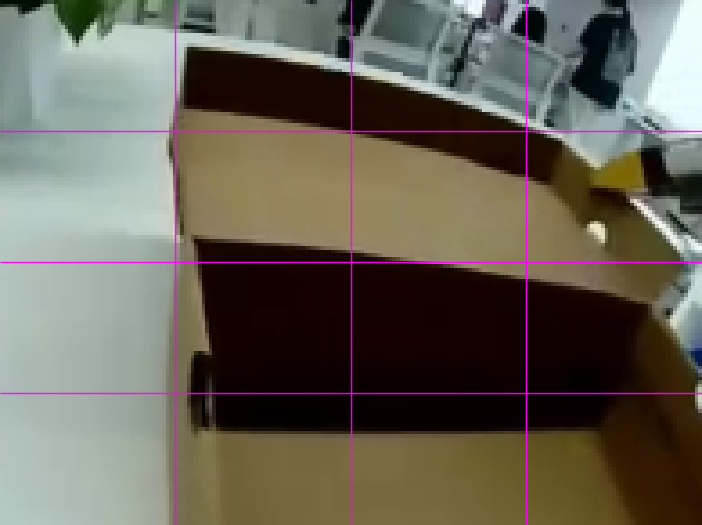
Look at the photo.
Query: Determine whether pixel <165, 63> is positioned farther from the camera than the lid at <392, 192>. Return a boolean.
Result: True
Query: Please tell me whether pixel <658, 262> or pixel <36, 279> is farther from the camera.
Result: pixel <658, 262>
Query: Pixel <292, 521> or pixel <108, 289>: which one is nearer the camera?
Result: pixel <292, 521>
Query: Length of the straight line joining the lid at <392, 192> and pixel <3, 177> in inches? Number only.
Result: 11.9
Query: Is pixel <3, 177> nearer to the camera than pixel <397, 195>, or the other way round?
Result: pixel <397, 195>
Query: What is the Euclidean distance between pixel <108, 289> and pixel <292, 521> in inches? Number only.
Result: 7.0
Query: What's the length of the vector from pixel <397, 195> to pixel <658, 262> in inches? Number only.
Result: 7.5
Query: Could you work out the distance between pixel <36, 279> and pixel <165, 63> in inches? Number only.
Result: 21.3
